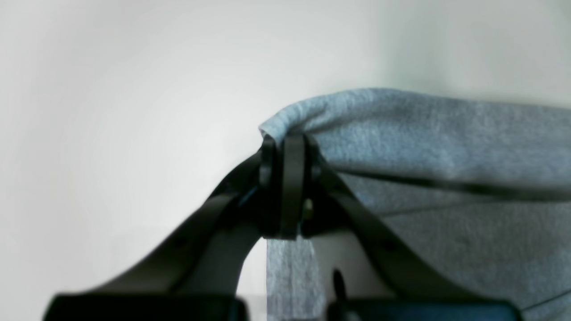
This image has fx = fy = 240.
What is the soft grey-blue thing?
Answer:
A piece of fabric
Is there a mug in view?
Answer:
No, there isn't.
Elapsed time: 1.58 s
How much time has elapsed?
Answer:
1.58 s
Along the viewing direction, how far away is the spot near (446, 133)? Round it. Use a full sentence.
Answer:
The z-distance from the camera to the spot near (446, 133) is 18 cm.
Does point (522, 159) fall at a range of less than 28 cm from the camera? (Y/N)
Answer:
Y.
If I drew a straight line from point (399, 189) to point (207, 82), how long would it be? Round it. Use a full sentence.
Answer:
The Euclidean distance from point (399, 189) to point (207, 82) measures 17 cm.
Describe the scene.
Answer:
A dark gripper reaches in from the bottom of the view and its tips meet at the edge of a grey-blue piece of fabric. The fabric is folded or bunched and extends to the right over a plain, pale surface.
